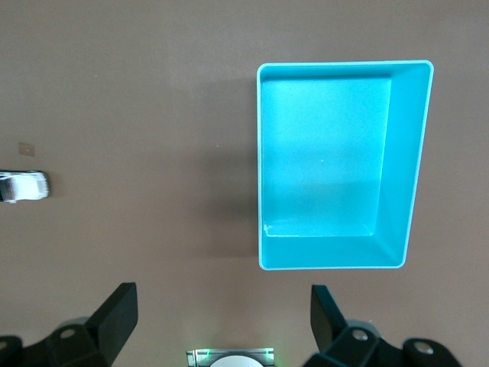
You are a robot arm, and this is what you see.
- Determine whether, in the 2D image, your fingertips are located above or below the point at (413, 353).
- The fingertips appear above the point at (413, 353) in the 2D image.
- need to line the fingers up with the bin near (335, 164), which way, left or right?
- It's right for the bin near (335, 164).
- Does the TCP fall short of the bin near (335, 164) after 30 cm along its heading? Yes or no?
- Yes.
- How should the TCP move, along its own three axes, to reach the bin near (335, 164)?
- The gripper should go 17.7 cm right, 5.3 cm up and 38.2 cm forward.
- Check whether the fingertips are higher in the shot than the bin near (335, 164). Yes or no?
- No.
